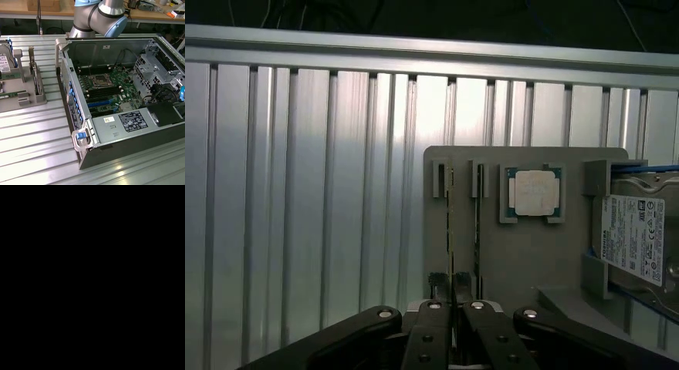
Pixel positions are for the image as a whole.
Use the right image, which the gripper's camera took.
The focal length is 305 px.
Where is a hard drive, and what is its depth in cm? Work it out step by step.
Position in the image: (636, 239)
Edge pixels: (635, 167), (635, 298)
Size in the image = 298 - 167 = 131 px
True size ~ 10.6 cm
Distance = focal length * true size / size in the image = 305 * 10.6 / 131 = 24.7 cm
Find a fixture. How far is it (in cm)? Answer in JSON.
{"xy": [532, 261], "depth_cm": 30.4}
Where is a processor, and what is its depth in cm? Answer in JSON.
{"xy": [533, 193], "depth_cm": 29.0}
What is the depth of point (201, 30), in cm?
30.2
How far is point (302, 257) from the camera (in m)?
0.309
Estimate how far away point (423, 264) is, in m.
0.305
